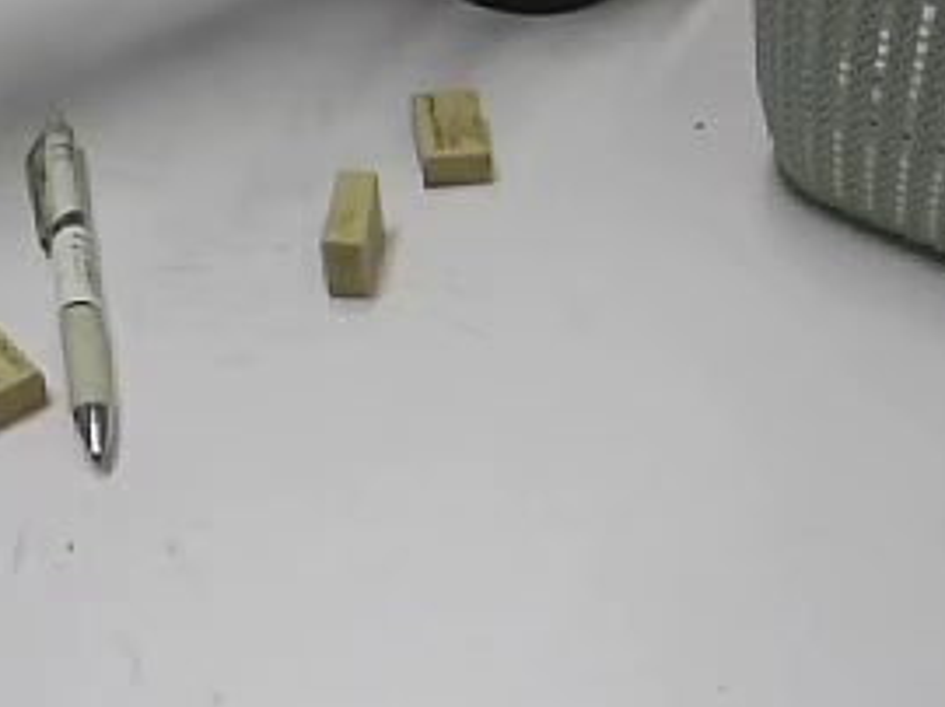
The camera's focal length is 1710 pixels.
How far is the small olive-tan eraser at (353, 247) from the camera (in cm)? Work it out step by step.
Physical size ≈ 3.5 cm
Opposite edges: (353, 173), (353, 295)
Size in pixels = 295 − 173 = 122 px
Distance = focal length × physical size / size in pixels = 1710 × 3.5 / 122 = 49.1 cm
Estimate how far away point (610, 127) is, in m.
0.543
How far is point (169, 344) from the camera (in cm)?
47.4
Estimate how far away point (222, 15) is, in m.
0.572
